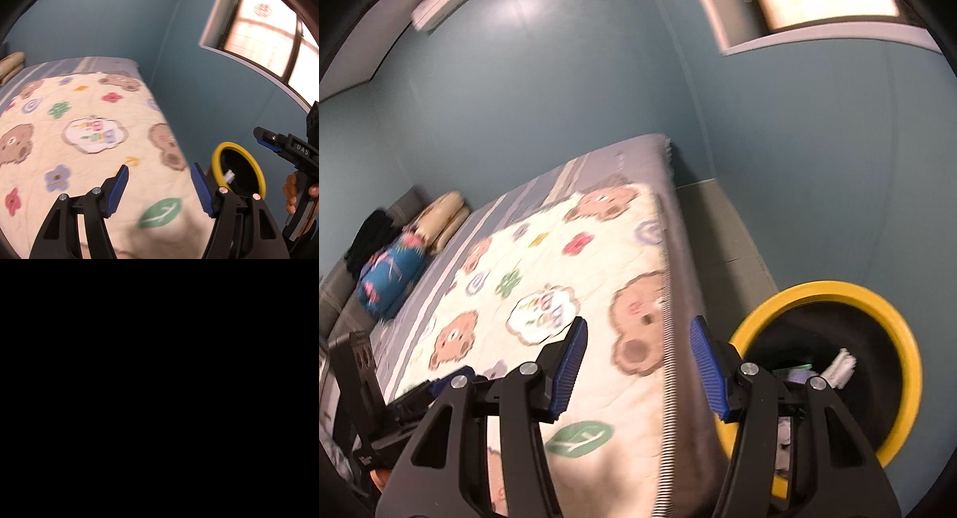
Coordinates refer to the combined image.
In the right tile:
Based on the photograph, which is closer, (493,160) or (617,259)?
(617,259)

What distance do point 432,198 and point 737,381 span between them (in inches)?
108.67

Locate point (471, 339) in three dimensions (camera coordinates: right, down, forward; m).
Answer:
(-0.419, 0.203, 0.482)

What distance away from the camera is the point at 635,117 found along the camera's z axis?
56.64 inches

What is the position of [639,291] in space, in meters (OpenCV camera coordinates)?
(0.000, 0.055, 0.409)

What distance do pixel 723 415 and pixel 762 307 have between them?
0.238 m

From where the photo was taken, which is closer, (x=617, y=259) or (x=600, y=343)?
(x=600, y=343)

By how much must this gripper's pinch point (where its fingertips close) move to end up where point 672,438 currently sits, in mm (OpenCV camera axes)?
(36, 163, 88)

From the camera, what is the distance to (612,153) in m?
1.316

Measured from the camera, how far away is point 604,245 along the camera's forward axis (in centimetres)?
54.0

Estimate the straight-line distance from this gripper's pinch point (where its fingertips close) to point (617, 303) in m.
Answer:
0.277

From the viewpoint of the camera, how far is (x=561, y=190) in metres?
1.141

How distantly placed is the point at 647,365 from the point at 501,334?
0.350 meters

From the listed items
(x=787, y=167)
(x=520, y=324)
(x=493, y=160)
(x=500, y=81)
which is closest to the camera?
(x=520, y=324)

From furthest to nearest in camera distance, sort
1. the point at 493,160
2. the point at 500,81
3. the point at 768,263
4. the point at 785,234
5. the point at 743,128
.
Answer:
the point at 493,160
the point at 500,81
the point at 768,263
the point at 743,128
the point at 785,234

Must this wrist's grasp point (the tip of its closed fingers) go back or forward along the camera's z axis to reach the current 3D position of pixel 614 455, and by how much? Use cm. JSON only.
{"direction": "forward", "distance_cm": 8.3}

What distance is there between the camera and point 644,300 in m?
0.391

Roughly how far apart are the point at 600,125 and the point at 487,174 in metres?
1.037

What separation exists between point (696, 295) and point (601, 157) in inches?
45.19

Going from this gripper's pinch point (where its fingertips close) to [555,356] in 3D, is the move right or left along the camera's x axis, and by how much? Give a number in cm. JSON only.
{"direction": "left", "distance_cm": 3.6}

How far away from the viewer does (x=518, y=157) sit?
1.601 meters

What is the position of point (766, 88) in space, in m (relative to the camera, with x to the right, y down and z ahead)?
(0.316, -0.420, 0.439)

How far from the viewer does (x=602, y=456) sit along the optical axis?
21.3cm

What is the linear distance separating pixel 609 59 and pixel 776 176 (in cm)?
130.4

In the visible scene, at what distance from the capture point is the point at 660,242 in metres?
0.508

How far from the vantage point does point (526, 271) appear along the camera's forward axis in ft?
1.944

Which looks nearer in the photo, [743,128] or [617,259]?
[617,259]
